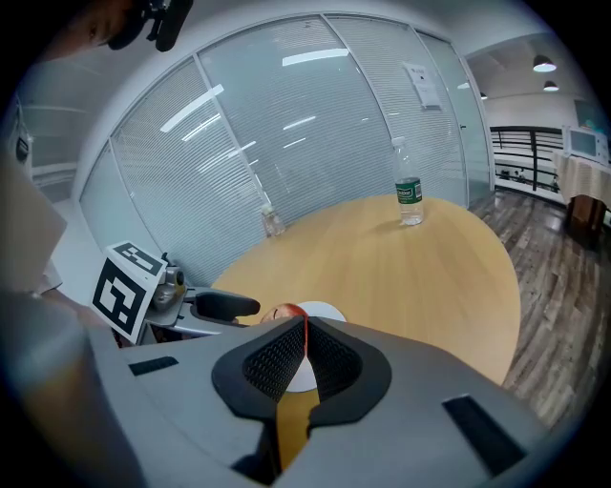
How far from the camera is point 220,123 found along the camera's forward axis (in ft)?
2.305

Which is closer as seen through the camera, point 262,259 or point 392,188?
point 262,259

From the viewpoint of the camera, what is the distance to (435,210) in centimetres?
34.6

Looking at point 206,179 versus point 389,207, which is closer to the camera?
point 389,207

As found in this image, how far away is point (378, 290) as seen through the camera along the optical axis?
23.1 cm

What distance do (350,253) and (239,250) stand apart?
3.063 ft

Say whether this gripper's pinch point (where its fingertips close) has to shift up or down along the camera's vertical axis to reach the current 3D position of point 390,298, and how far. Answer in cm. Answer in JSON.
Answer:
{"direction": "down", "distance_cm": 3.3}

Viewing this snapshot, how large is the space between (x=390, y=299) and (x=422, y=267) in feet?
0.302

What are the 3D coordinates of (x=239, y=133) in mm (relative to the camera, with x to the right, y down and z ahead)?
(-448, -732, 755)

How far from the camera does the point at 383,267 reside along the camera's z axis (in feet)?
0.888

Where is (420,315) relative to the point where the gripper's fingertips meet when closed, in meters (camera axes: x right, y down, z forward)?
(0.164, 0.046, 0.051)

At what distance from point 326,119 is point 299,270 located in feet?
3.325

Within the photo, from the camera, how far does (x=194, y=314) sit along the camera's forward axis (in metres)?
0.123

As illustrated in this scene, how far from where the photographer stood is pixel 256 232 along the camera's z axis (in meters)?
1.017

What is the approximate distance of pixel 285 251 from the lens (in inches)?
22.10

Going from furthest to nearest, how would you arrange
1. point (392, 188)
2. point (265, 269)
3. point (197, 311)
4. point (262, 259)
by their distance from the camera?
point (392, 188)
point (262, 259)
point (265, 269)
point (197, 311)

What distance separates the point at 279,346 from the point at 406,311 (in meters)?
0.195

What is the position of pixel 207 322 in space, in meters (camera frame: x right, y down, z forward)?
(-0.101, 0.078, 0.118)

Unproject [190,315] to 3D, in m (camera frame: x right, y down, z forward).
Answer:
(-0.123, 0.074, 0.119)

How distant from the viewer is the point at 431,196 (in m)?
1.086

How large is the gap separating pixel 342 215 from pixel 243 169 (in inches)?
28.54

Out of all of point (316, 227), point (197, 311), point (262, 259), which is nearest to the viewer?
point (197, 311)

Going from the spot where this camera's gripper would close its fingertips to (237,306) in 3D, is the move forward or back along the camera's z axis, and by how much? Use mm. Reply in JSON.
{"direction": "forward", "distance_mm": 92}

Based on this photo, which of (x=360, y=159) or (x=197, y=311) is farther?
(x=360, y=159)

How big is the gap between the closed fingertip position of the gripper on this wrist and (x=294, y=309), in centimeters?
8.1

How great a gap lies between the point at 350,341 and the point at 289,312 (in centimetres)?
12.5

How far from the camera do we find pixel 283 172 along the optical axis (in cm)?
89.4
